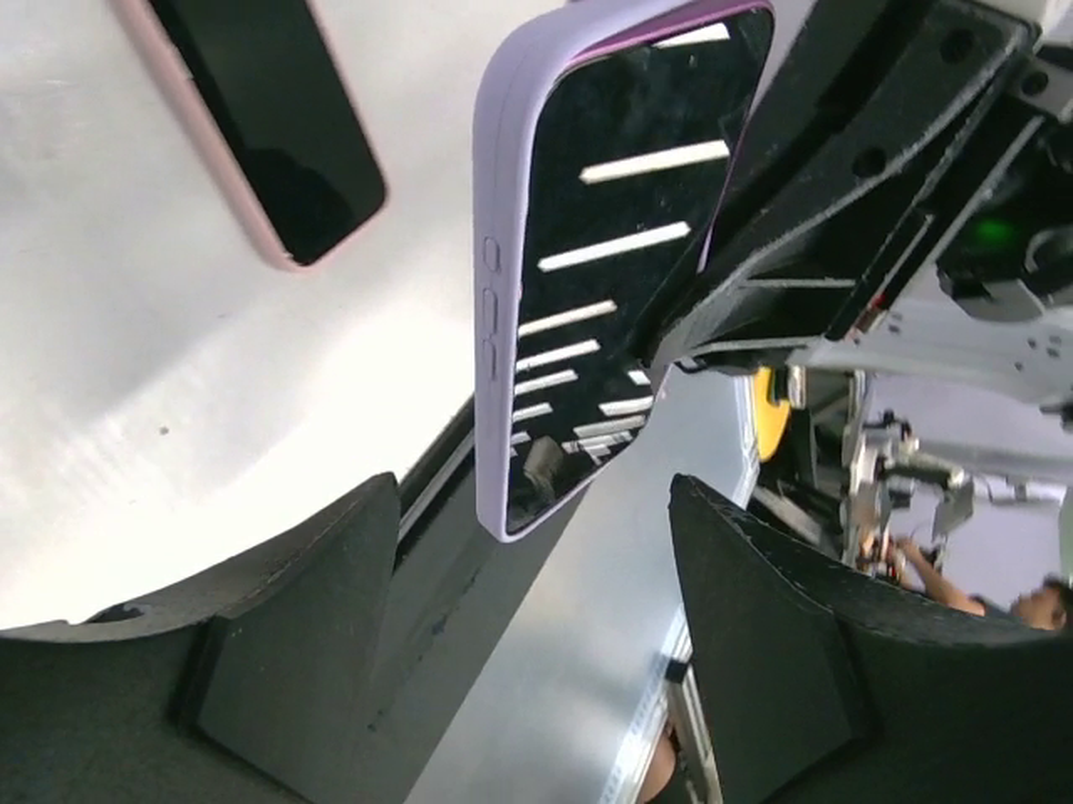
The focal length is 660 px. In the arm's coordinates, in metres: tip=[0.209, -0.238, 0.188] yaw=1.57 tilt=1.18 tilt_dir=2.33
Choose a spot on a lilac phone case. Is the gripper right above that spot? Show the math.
Lilac phone case: pixel (575, 34)
Going straight down, the gripper lands at: (120, 413)
Offset right in the image ≈ -0.023 m (as if seen from straight overhead; perspective puts the point's pixel right of the landing spot)
Offset up in the image ≈ 0.084 m
Image right, in the arm's axes = (cos(yaw), sin(yaw)) = (cos(1.57), sin(1.57)) = (0.001, 1.000)
Image up, in the arm's axes = (-sin(yaw), cos(yaw)) = (-1.000, 0.001)
Move = offset right · image right + offset up · image up = -0.023 · (0.001, 1.000) + 0.084 · (-1.000, 0.001) = (-0.084, -0.023) m
Goal = tip + move = (0.209, -0.238) + (-0.084, -0.023) = (0.125, -0.261) m
Distance to move = √((-0.084)² + (-0.023)²) = 0.087 m
Lined up (within 0.02 m)? 0.087 ≥ 0.02, so no
